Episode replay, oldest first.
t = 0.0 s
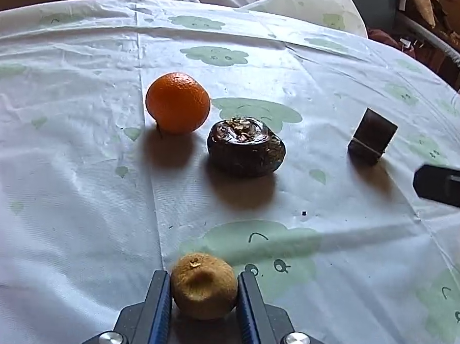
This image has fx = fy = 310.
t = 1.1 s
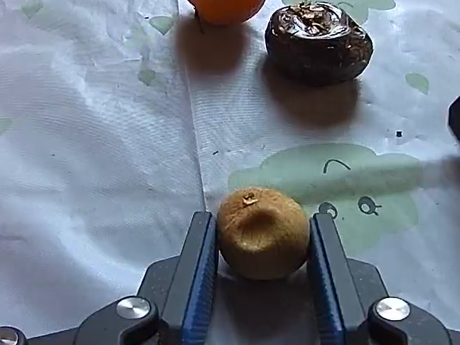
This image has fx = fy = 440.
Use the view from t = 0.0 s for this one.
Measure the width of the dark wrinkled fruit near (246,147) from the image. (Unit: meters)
~0.043 meters

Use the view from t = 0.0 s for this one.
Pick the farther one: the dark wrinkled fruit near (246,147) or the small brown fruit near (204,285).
the dark wrinkled fruit

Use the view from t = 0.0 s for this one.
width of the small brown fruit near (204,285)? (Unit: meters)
~0.023 meters

